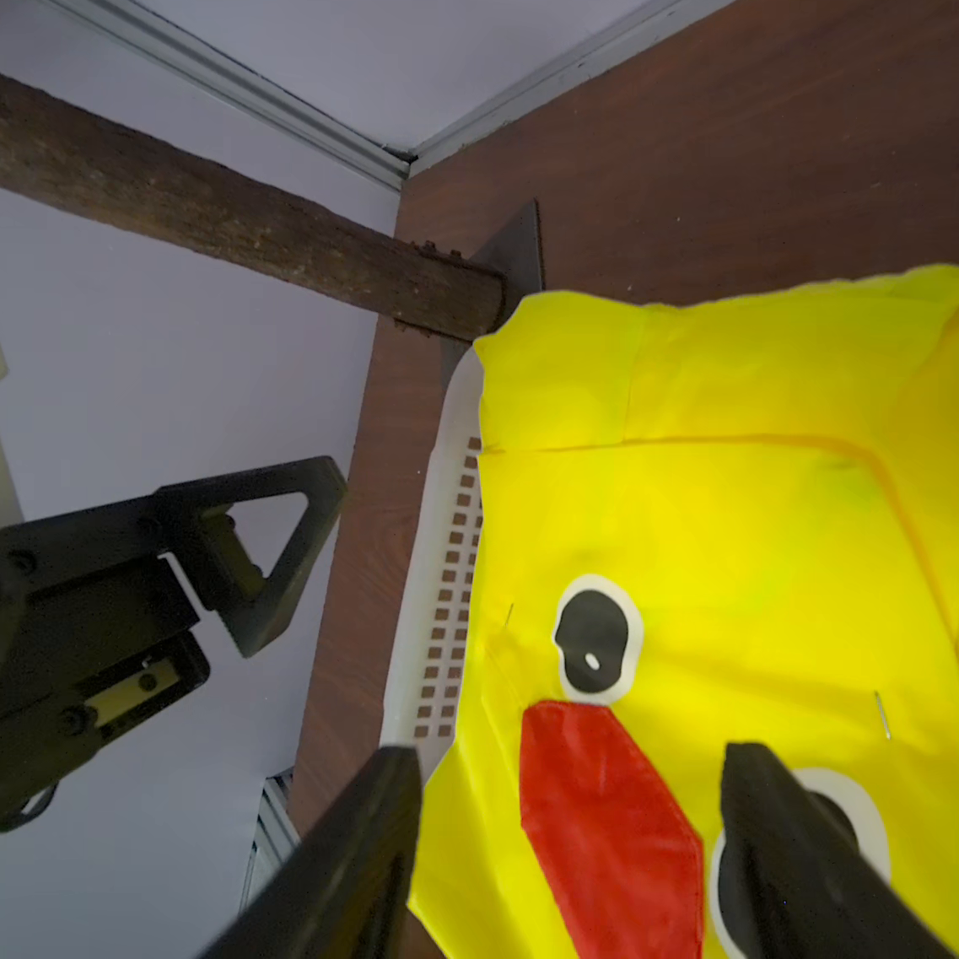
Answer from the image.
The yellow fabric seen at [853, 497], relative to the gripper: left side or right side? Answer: Right, I think.
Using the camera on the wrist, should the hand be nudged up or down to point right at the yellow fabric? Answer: Looks like up.
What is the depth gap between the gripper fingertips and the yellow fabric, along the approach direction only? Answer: 7 centimetres from the fingertips.
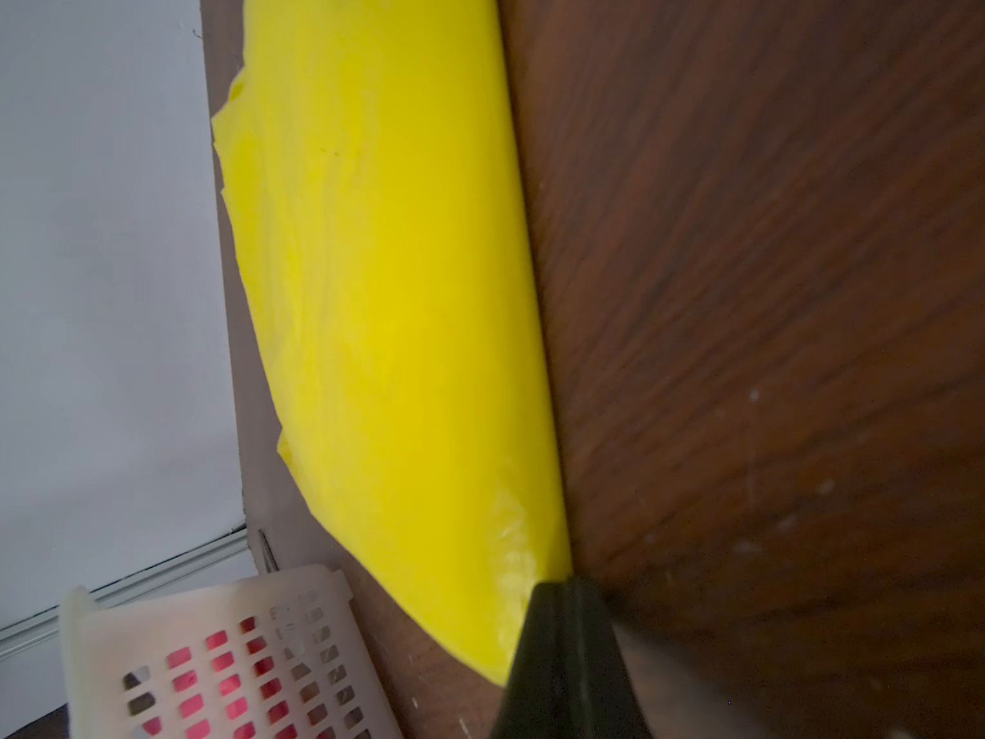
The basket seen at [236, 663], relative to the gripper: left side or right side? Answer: Left, I think.
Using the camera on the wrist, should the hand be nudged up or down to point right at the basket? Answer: Looks like down.
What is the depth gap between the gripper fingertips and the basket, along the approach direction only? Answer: 6 centimetres from the fingertips.
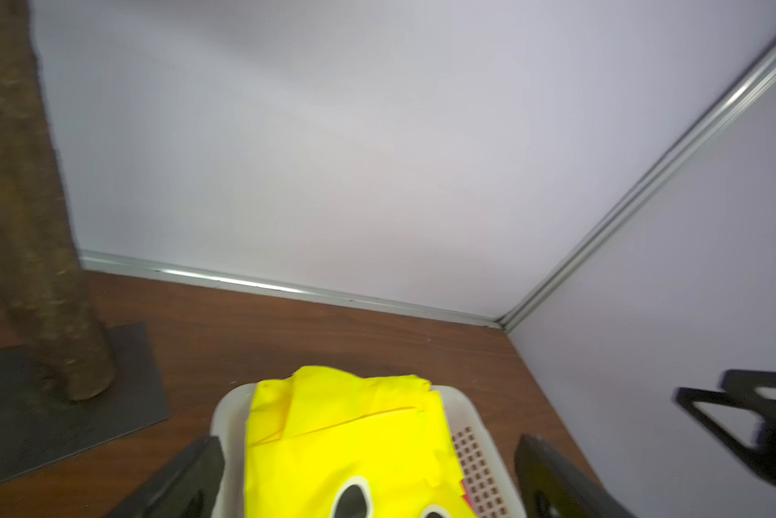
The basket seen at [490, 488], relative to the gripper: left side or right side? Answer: Right, I think.
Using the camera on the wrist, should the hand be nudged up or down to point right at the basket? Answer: Looks like down.
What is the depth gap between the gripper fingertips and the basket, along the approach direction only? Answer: 16 centimetres from the fingertips.
